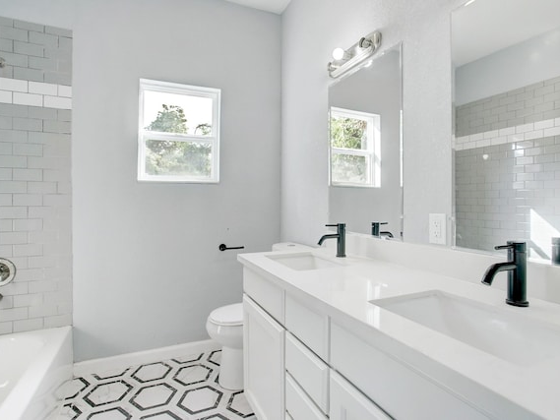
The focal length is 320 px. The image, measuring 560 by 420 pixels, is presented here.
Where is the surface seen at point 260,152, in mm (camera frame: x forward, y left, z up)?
(2745, 164, 483)

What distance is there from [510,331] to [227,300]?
213cm

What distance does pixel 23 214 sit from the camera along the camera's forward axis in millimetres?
2122

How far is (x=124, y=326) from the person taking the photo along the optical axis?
236 centimetres

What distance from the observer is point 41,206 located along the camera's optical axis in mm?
2159

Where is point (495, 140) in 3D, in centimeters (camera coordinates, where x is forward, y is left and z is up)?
(111, -75, 24)

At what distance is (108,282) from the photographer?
2312 mm

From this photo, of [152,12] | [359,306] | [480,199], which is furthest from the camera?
[152,12]

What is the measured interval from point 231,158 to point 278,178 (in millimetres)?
432

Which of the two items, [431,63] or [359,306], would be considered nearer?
[359,306]

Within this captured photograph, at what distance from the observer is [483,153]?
115 centimetres

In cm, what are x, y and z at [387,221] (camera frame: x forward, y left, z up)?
(161, -54, -6)

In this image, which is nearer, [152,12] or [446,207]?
[446,207]

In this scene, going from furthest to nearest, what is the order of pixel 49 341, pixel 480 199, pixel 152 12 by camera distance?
pixel 152 12
pixel 49 341
pixel 480 199

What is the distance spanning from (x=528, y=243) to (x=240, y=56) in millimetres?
2424

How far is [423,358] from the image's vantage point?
604mm

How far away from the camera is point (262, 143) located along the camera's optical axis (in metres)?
2.75

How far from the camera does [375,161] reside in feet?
5.55

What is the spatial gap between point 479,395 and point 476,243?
2.62 ft

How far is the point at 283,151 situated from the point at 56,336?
2.05 metres

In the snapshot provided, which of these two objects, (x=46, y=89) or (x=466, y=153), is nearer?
(x=466, y=153)

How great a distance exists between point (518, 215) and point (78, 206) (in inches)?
96.8

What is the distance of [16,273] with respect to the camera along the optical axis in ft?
6.95
